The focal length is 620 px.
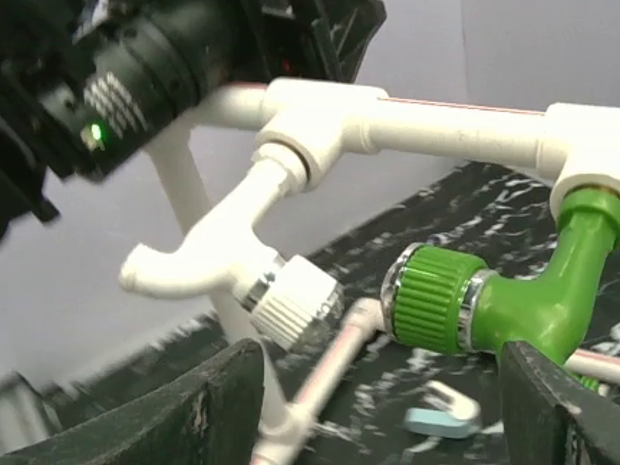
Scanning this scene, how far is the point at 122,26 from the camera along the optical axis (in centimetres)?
31.3

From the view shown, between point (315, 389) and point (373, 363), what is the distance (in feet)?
0.270

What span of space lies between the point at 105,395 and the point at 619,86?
710 millimetres

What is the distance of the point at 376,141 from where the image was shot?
310 millimetres

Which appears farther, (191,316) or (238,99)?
(191,316)

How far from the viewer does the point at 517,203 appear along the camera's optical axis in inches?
33.93

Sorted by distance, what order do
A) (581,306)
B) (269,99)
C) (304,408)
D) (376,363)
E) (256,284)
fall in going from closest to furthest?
(581,306) < (256,284) < (269,99) < (304,408) < (376,363)

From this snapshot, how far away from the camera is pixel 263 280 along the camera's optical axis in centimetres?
26.6

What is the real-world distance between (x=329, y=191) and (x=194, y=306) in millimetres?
247

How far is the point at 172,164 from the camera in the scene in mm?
417

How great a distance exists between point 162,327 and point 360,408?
1.016ft

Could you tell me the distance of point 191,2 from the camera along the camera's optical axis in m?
0.325

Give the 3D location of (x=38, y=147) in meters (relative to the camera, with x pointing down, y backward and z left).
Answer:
(-0.037, -0.300, 0.118)

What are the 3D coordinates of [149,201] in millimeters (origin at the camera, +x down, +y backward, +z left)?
(-35, -790, 187)

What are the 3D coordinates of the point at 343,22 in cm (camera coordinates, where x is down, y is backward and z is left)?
(-11.8, -36.0, -2.0)

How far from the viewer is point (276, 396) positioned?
0.565 meters

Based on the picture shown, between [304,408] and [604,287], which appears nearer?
[304,408]

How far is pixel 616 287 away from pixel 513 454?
655mm

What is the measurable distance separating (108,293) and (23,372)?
13.4cm

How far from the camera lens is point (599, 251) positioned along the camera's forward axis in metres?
0.210

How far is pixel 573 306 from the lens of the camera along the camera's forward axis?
19.4 cm

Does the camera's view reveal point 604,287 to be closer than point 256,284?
No

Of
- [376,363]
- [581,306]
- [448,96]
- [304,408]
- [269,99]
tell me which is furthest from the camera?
[448,96]
